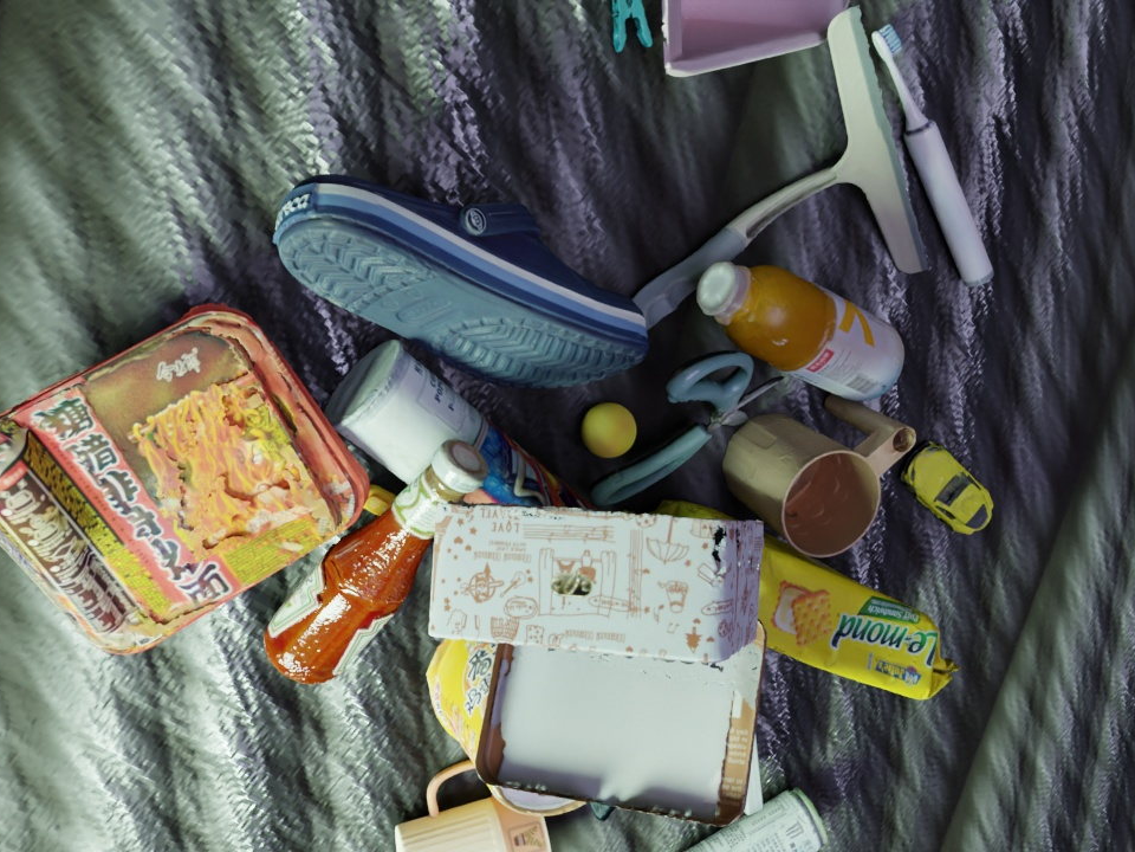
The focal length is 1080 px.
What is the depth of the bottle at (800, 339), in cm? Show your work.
Edges: (700, 279), (900, 374)
Real size ~ 16.1 cm
Size in the image = sqrt((900 - 700)**2 + (374 - 279)**2) = 221 px
Depth = focal length * real size / size in the image = 1080 * 16.1 / 221 = 78.7 cm
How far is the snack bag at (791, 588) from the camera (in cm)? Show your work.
Edges: (657, 512), (955, 665)
Real size ~ 25.6 cm
Size in the image = sqrt((955 - 657)**2 + (665 - 512)**2) = 335 px
Depth = focal length * real size / size in the image = 1080 * 25.6 / 335 = 82.5 cm
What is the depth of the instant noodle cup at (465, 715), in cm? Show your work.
Edges: (444, 639), (545, 817)
Real size ~ 15.0 cm
Size in the image = sqrt((545 - 444)**2 + (817 - 639)**2) = 205 px
Depth = focal length * real size / size in the image = 1080 * 15.0 / 205 = 79.0 cm
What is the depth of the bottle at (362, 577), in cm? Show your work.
Edges: (475, 449), (283, 675)
Real size ~ 19.1 cm
Size in the image = sqrt((475 - 283)**2 + (675 - 449)**2) = 297 px
Depth = focal length * real size / size in the image = 1080 * 19.1 / 297 = 69.5 cm
